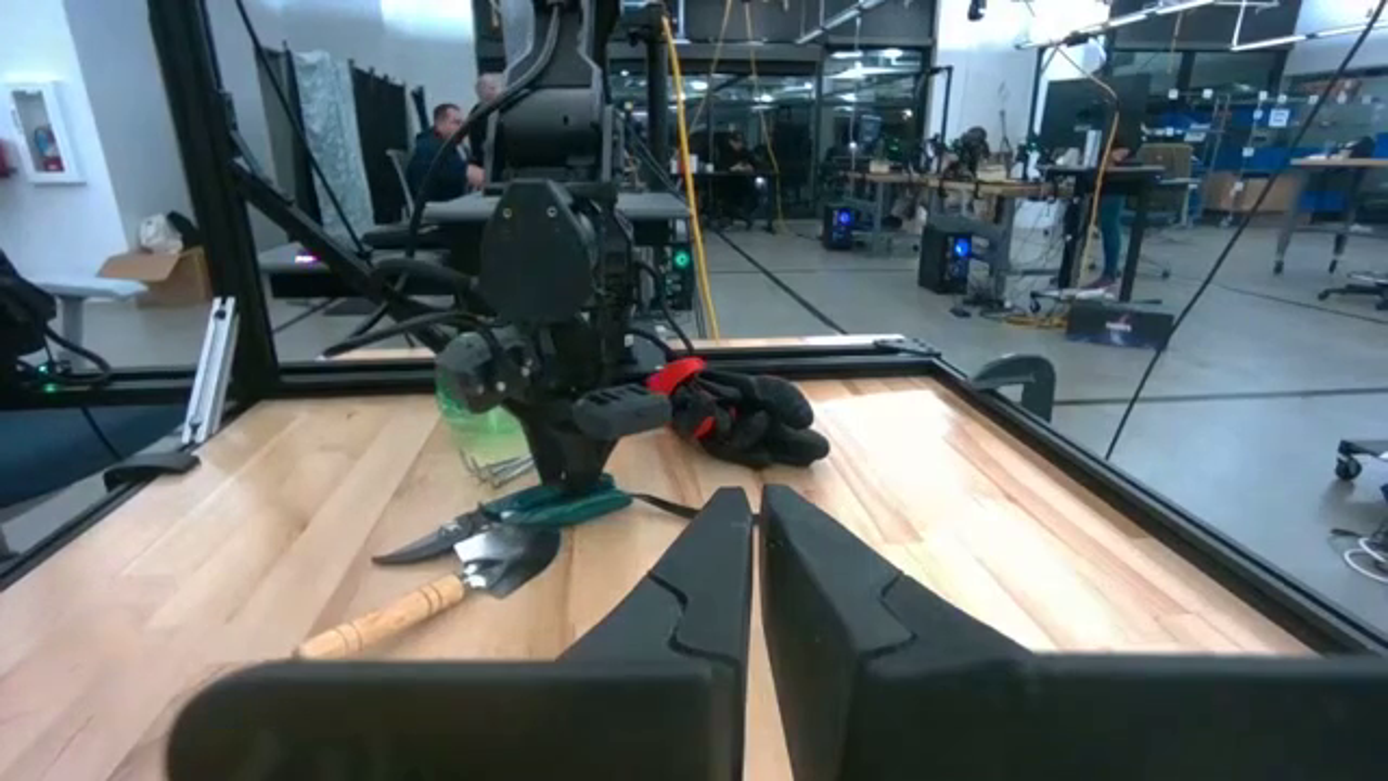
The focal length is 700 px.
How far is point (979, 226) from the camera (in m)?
5.09
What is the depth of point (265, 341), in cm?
71.4
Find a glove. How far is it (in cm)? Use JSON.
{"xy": [740, 413], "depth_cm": 58.1}
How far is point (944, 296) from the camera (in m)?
5.30
